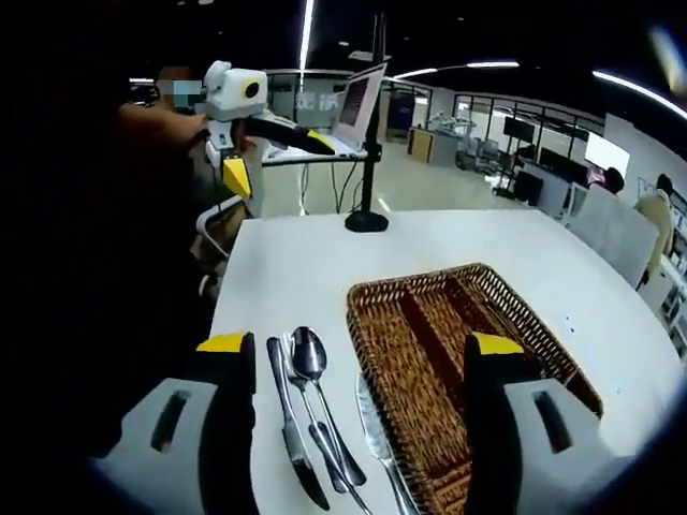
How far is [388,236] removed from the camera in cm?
50.9

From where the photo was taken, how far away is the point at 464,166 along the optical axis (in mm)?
4639

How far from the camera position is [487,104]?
163.73 inches

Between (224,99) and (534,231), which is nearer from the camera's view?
(224,99)

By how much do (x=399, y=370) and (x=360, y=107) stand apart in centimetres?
61.4

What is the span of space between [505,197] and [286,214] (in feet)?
12.042

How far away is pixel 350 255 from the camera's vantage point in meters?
0.441

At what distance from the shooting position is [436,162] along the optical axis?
176.45 inches

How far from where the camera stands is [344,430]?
0.170 meters

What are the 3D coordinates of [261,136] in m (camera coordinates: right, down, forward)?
(-0.138, -0.151, 0.291)

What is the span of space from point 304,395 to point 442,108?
21.654 ft

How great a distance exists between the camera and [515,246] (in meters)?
0.506

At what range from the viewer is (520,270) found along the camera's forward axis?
1.365ft

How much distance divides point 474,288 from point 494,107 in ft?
19.288

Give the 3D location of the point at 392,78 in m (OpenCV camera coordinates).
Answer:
(0.991, -4.269, 4.886)

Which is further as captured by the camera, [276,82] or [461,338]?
[276,82]

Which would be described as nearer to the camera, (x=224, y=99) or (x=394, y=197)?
(x=224, y=99)

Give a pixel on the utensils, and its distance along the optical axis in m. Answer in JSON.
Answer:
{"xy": [311, 413], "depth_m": 0.183}
